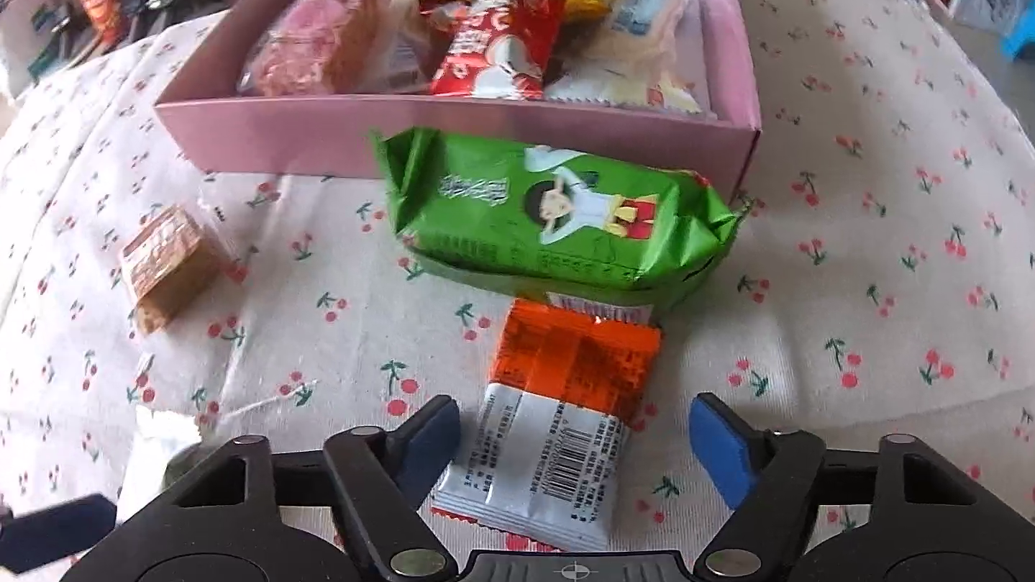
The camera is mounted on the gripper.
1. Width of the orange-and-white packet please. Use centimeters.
4.1cm.
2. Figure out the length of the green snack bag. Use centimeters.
9.1cm.
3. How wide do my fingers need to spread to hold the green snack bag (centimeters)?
4.3cm.
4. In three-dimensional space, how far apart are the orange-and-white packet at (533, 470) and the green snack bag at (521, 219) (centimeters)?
6.7cm.
